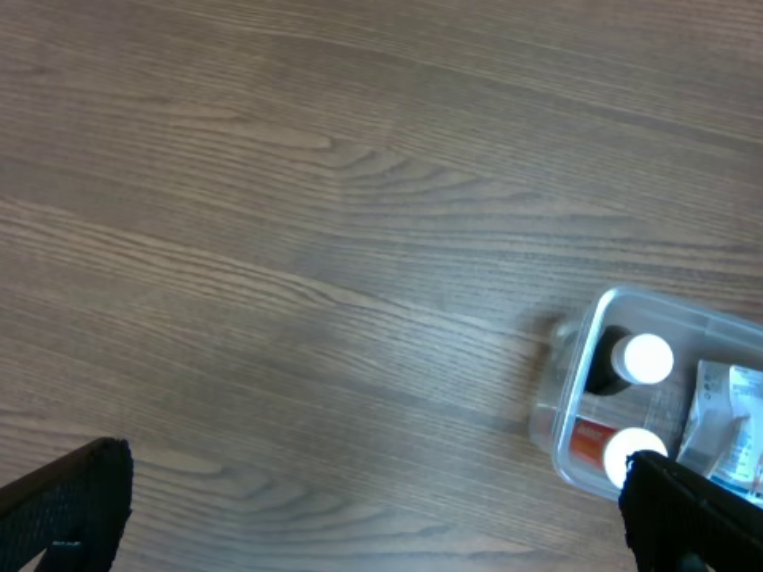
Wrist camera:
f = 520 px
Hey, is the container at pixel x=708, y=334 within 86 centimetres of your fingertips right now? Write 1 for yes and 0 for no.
1
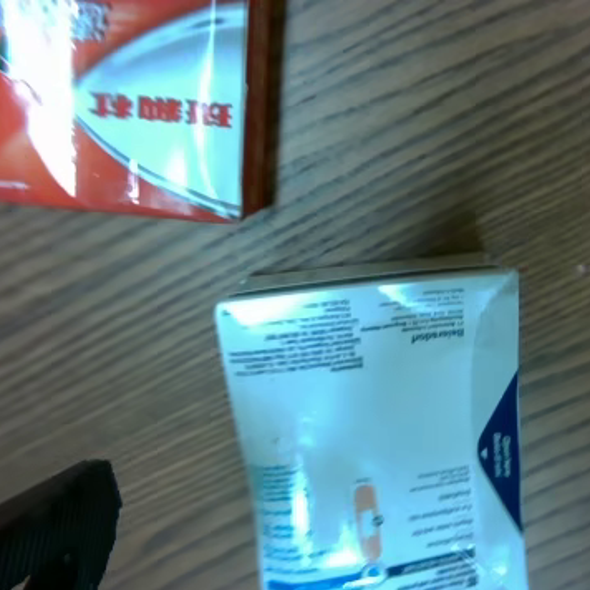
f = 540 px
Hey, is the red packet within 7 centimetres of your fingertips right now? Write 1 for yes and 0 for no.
0
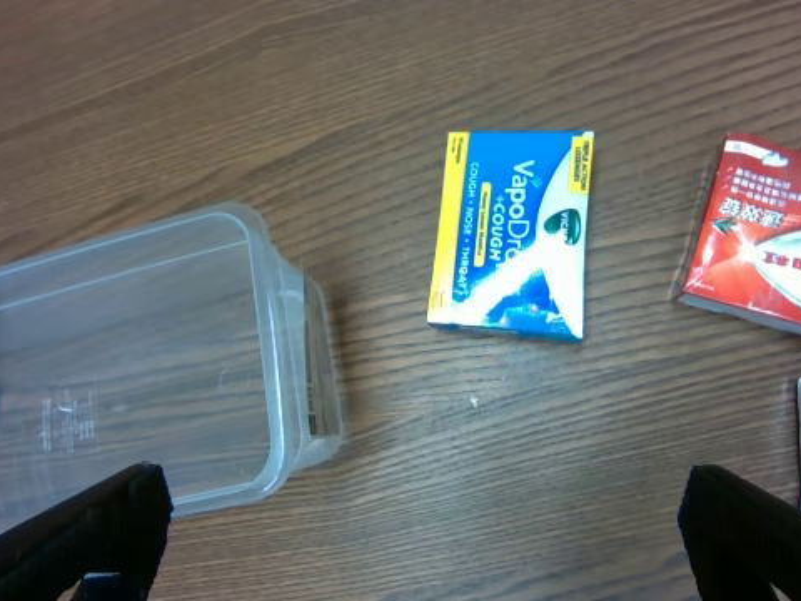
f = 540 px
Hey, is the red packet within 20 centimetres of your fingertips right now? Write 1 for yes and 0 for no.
0
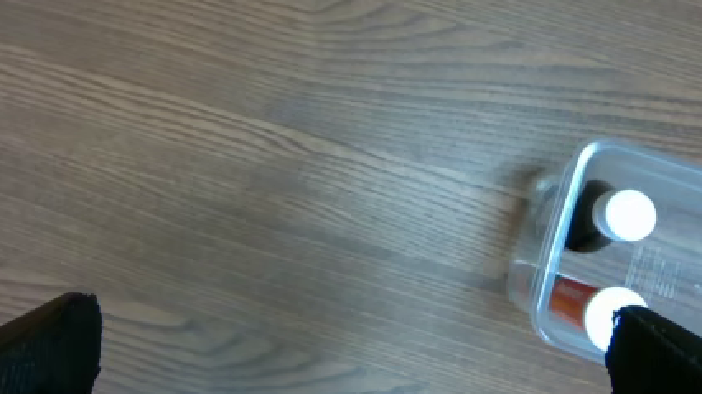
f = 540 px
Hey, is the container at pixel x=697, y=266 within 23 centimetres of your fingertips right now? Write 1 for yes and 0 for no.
0
